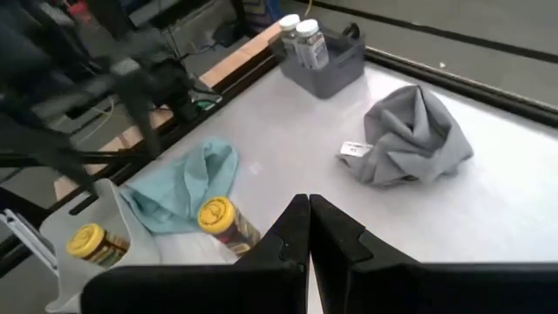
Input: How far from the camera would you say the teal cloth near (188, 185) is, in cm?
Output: roughly 51.4 cm
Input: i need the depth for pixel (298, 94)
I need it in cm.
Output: roughly 63.1 cm
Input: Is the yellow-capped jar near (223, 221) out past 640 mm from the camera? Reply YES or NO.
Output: NO
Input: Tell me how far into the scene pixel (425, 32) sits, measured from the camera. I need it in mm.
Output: roughly 2046 mm
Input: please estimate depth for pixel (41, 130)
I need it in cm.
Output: roughly 22.3 cm
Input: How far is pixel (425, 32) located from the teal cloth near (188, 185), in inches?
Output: roughly 85.8 in
